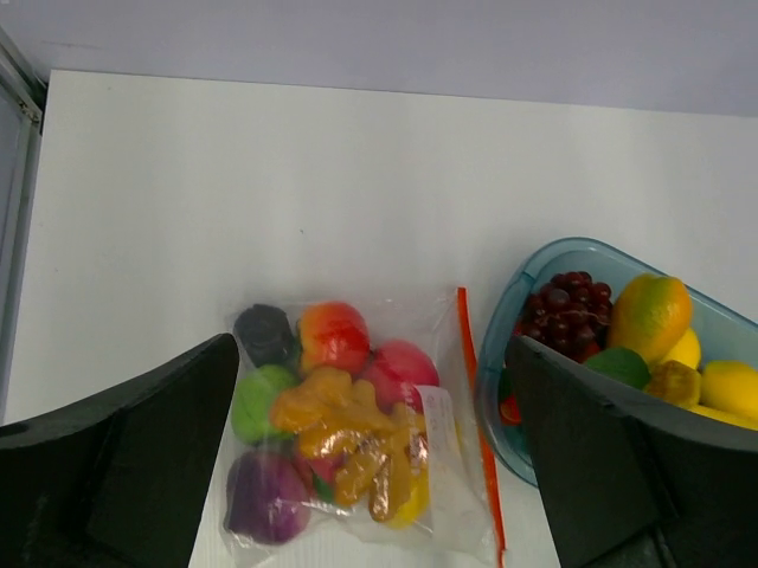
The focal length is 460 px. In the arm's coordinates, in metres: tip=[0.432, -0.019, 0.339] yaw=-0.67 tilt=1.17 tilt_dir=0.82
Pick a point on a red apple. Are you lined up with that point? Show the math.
Red apple: pixel (398, 367)
Where the gripper would land, going straight down: (322, 397)
Offset right in the image ≈ 0.067 m
Offset up in the image ≈ 0.029 m
Image right, in the arm's axes = (cos(yaw), sin(yaw)) = (cos(-0.67), sin(-0.67)) = (0.784, -0.621)
Image up, in the arm's axes = (-sin(yaw), cos(yaw)) = (0.621, 0.784)
Move = offset right * image right + offset up * image up = 0.067 * (0.784, -0.621) + 0.029 * (0.621, 0.784) = (0.071, -0.019) m
Target = tip + move = (0.432, -0.019) + (0.071, -0.019) = (0.503, -0.038) m
Length of the move = sqrt(0.071^2 + (-0.019)^2) = 0.073 m
Lined up (within 0.02 m)? 0.073 >= 0.02, so no
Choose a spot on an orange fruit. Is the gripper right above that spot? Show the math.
Orange fruit: pixel (651, 316)
Where the gripper would land, going straight down: (322, 397)
Offset right in the image ≈ 0.300 m
Offset up in the image ≈ 0.078 m
Image right, in the arm's axes = (cos(yaw), sin(yaw)) = (cos(-0.67), sin(-0.67)) = (0.784, -0.621)
Image up, in the arm's axes = (-sin(yaw), cos(yaw)) = (0.621, 0.784)
Move = offset right * image right + offset up * image up = 0.300 * (0.784, -0.621) + 0.078 * (0.621, 0.784) = (0.284, -0.125) m
Target = tip + move = (0.432, -0.019) + (0.284, -0.125) = (0.716, -0.144) m
Length of the move = sqrt(0.284^2 + (-0.125)^2) = 0.310 m
Lined up (within 0.02 m)? 0.310 >= 0.02, so no
